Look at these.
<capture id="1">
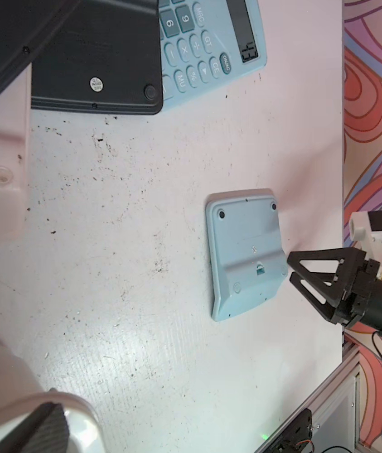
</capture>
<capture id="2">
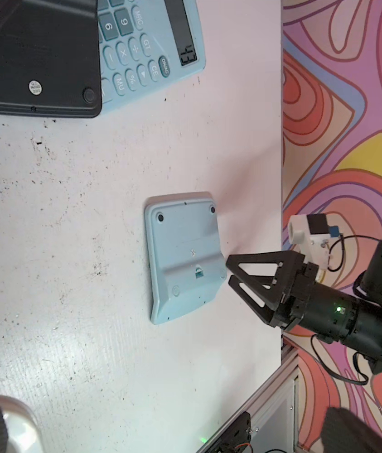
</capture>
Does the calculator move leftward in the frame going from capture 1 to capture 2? Yes
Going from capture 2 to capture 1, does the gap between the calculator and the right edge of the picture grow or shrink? Shrink
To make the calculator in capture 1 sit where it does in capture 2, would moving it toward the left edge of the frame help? Yes
